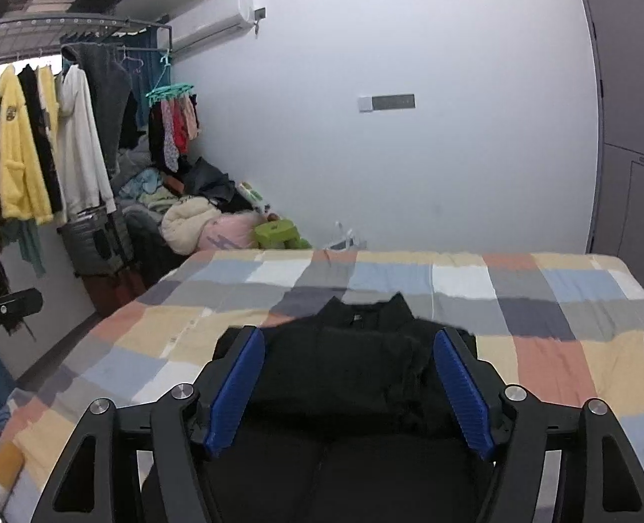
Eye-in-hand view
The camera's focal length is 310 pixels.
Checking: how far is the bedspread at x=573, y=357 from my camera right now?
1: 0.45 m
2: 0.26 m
1
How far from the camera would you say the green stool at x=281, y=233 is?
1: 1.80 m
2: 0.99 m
1
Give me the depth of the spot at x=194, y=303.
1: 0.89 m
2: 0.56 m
1
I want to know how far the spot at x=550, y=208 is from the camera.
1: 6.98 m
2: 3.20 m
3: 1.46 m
3
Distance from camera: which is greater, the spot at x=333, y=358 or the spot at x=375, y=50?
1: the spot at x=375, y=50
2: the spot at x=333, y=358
1
